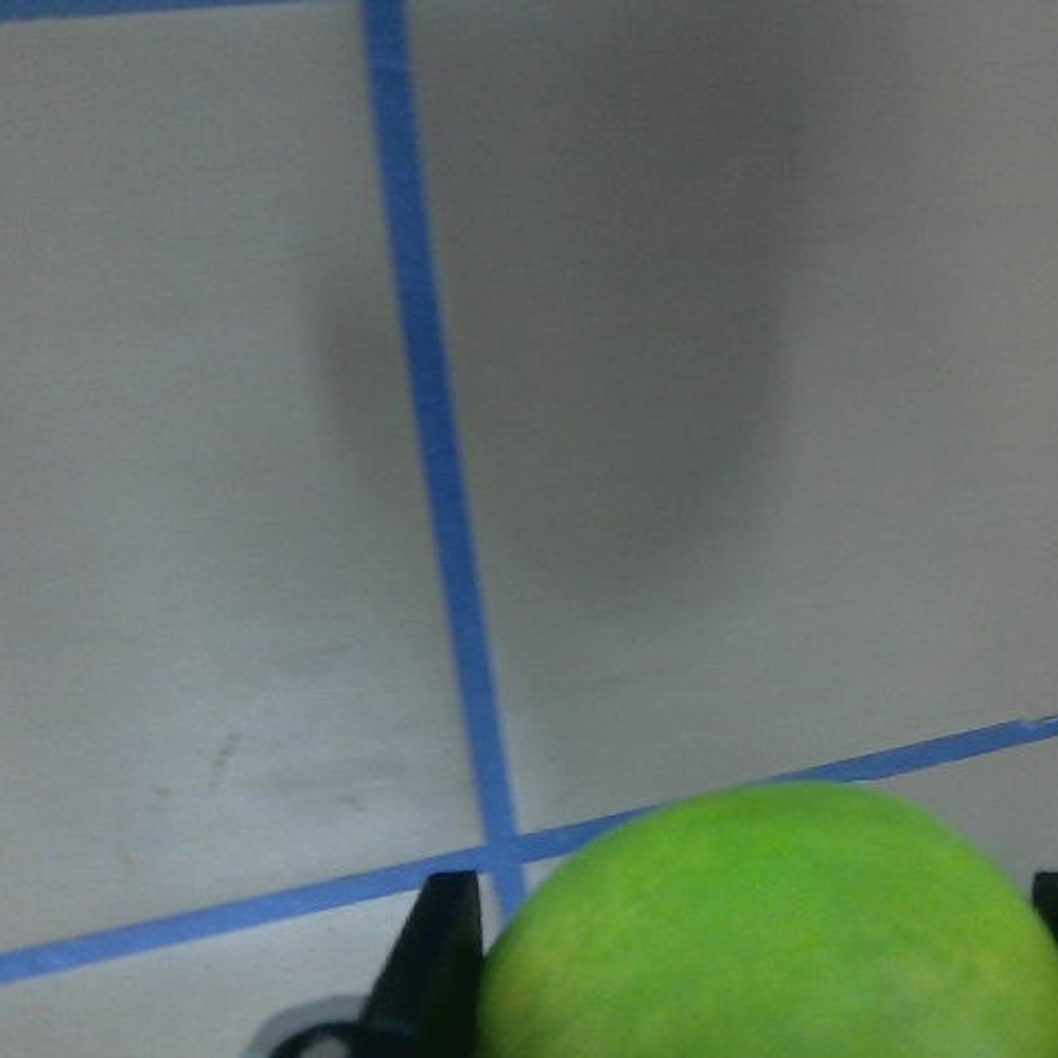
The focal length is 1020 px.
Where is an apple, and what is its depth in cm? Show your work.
Location: (792, 920)
Edges: (512, 920), (1039, 920)
Apparent size = 1039 − 512 = 527 px
Physical size ≈ 7.6 cm
Depth = focal length × physical size / apparent size = 1020 × 7.6 / 527 = 14.7 cm
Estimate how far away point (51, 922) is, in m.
0.281
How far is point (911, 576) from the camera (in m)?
0.320
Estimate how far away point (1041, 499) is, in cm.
32.4
